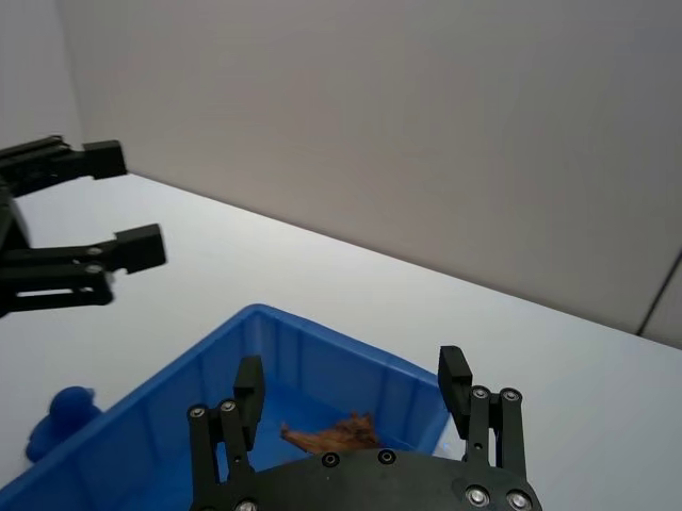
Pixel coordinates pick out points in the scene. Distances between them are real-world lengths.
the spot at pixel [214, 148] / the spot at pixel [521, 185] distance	0.45 metres
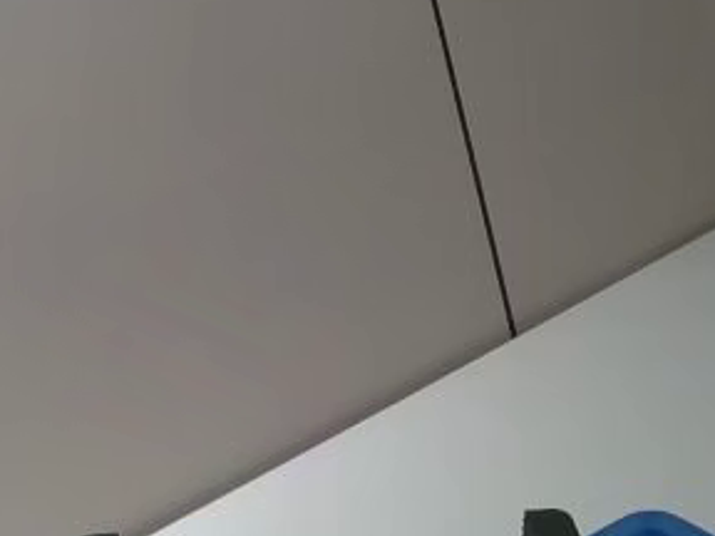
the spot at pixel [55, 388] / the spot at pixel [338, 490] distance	0.16 metres
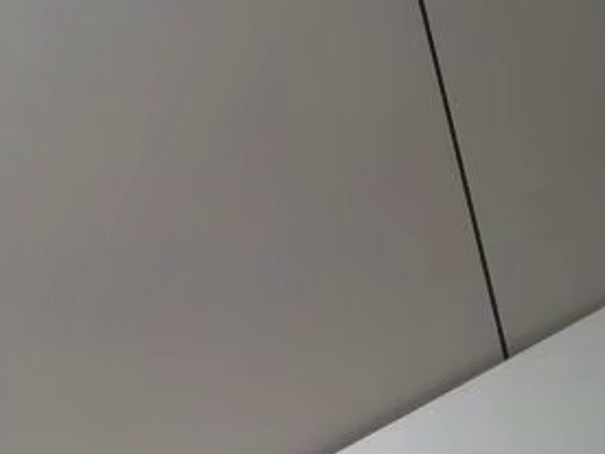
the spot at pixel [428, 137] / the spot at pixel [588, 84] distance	0.15 metres
